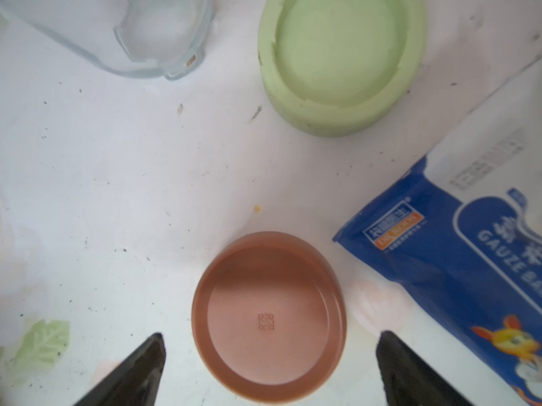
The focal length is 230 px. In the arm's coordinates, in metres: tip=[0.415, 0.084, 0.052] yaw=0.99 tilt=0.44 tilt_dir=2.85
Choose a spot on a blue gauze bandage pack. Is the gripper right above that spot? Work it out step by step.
Blue gauze bandage pack: at (479, 264)
Where the gripper would land: (278, 314)
Gap right in the image ≈ 0.084 m
Gap up in the image ≈ 0.031 m
Image right, in the arm's axes = (cos(yaw), sin(yaw)) = (cos(0.99), sin(0.99)) = (0.549, 0.836)
Image up, in the arm's axes = (-sin(yaw), cos(yaw)) = (-0.836, 0.549)
Move = gap right × image right + gap up × image up = 0.084 × (0.549, 0.836) + 0.031 × (-0.836, 0.549) = (0.020, 0.087) m
New position = tip + move = (0.415, 0.084) + (0.020, 0.087) = (0.435, 0.171) m
Distance to move = √(0.020² + 0.087²) = 0.089 m
Lined up (within 0.02 m)? 0.089 ≥ 0.02, so no
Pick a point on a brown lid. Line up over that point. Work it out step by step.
Brown lid: at (268, 309)
Where the gripper would land: (278, 314)
Gap right in the image ≈ -0.005 m
Gap up in the image ≈ 0.002 m
Image right, in the arm's axes = (cos(yaw), sin(yaw)) = (cos(0.99), sin(0.99)) = (0.549, 0.836)
Image up, in the arm's axes = (-sin(yaw), cos(yaw)) = (-0.836, 0.549)
Move = gap right × image right + gap up × image up = -0.005 × (0.549, 0.836) + 0.002 × (-0.836, 0.549) = (-0.004, -0.003) m
New position = tip + move = (0.415, 0.084) + (-0.004, -0.003) = (0.411, 0.081) m
Distance to move = √((-0.004)² + (-0.003)²) = 0.005 m
Lined up to begin with (within 0.02 m)? 0.005 < 0.02, so yes
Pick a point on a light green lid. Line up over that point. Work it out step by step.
Light green lid: at (342, 64)
Where the gripper would land: (278, 314)
Gap right in the image ≈ 0.033 m
Gap up in the image ≈ 0.125 m
Image right, in the arm's axes = (cos(yaw), sin(yaw)) = (cos(0.99), sin(0.99)) = (0.549, 0.836)
Image up, in the arm's axes = (-sin(yaw), cos(yaw)) = (-0.836, 0.549)
Move = gap right × image right + gap up × image up = 0.033 × (0.549, 0.836) + 0.125 × (-0.836, 0.549) = (-0.086, 0.096) m
New position = tip + move = (0.415, 0.084) + (-0.086, 0.096) = (0.329, 0.180) m
Distance to move = √((-0.086)² + 0.096²) = 0.129 m
Lined up to begin with (within 0.02 m)? 0.129 ≥ 0.02, so no
